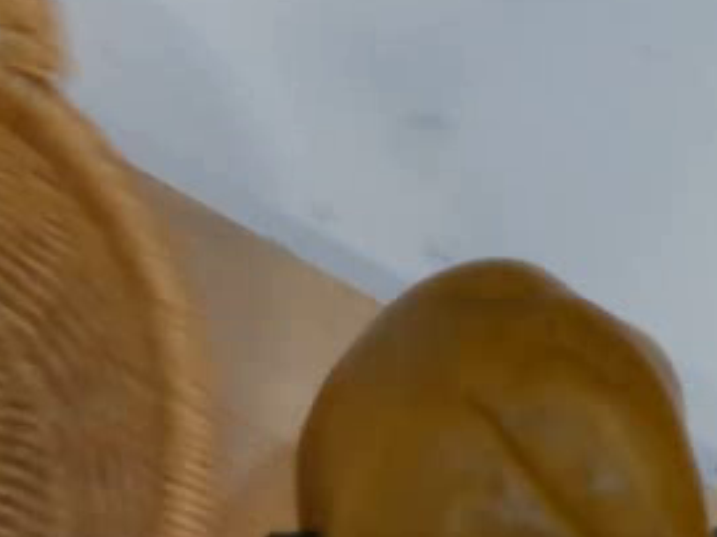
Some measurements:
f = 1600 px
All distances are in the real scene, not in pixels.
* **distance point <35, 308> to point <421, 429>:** 25.8 cm
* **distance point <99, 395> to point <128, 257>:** 4.8 cm
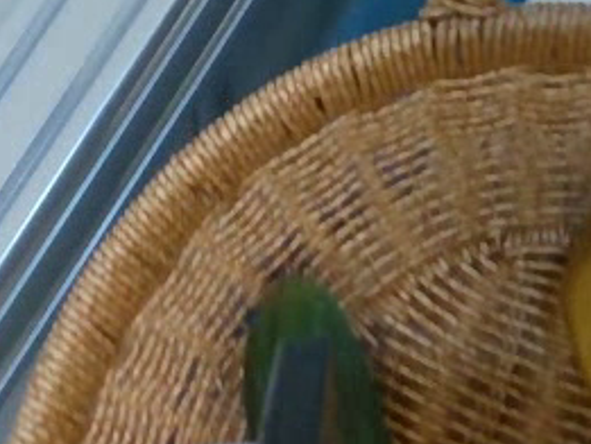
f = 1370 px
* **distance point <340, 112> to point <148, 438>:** 10.8 cm
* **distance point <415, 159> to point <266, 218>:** 4.6 cm
